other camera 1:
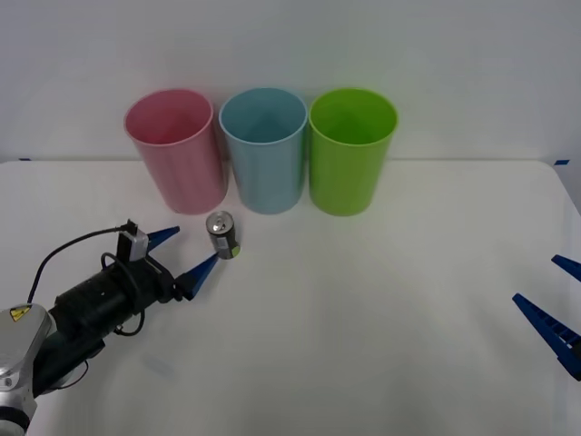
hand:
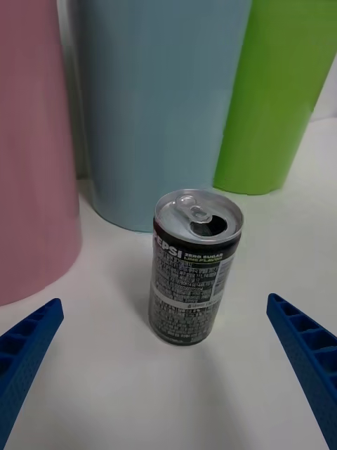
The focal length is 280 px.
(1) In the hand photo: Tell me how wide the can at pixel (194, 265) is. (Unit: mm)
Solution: 48 mm
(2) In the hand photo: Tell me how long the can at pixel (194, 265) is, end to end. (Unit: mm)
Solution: 112 mm
